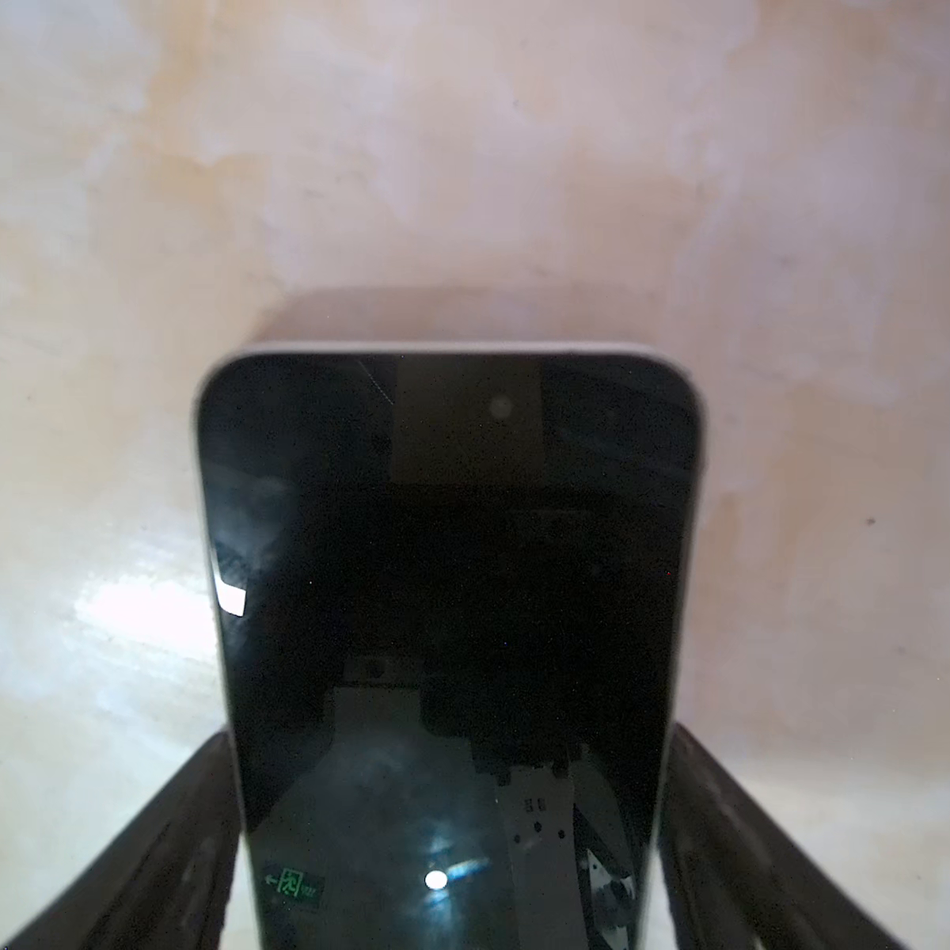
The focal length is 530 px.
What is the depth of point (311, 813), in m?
0.086
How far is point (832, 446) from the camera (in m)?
0.081
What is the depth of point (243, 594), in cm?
7.9
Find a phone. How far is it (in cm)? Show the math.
Pixel: (449, 533)
Endpoints: (220, 648), (675, 648)
Size in pixels = 675 − 220 = 455 px
Actual size ≈ 6.9 cm
Depth = focal length × actual size ÷ size in pixels = 530 × 6.9 ÷ 455 = 8.0 cm
